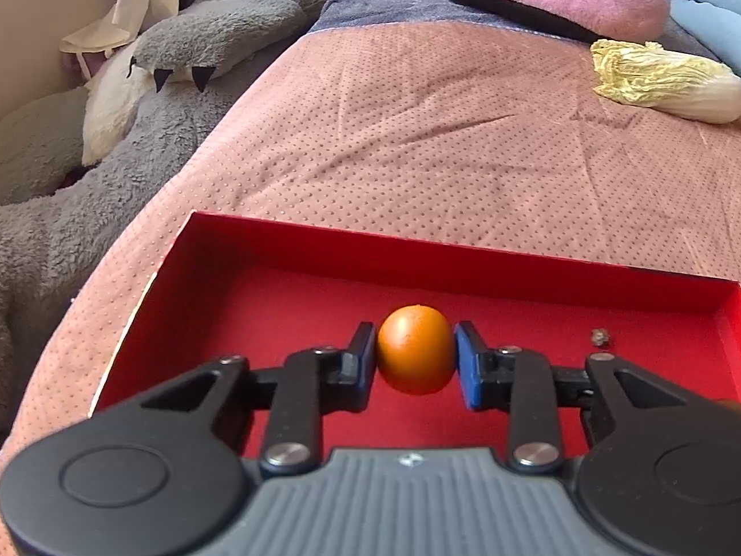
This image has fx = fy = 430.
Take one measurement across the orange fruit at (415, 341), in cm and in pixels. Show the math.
Actual size ≈ 3.0 cm
Endpoints: (415, 305), (415, 394)
Apparent size = 394 - 305 = 89 px
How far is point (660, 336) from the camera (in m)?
0.217
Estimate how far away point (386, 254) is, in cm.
21.0
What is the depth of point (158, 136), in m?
0.588
